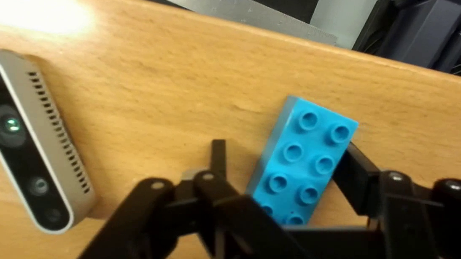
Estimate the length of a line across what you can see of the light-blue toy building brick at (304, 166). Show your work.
Physical size ≈ 3.6 cm
Opposite edges: (264, 148), (330, 178)
Apparent size = sqrt((330 - 264)^2 + (178 - 148)^2) = 72 px
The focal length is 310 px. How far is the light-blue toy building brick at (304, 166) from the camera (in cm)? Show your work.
Distance from the camera = focal length * physical size / apparent size = 310 * 3.6 / 72 = 15.5 cm
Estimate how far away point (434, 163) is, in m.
0.18
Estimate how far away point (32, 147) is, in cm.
14.1
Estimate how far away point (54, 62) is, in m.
0.15
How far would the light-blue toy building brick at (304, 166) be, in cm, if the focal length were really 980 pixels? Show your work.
Distance from the camera = focal length * physical size / apparent size = 980 * 3.6 / 72 = 49.0 cm
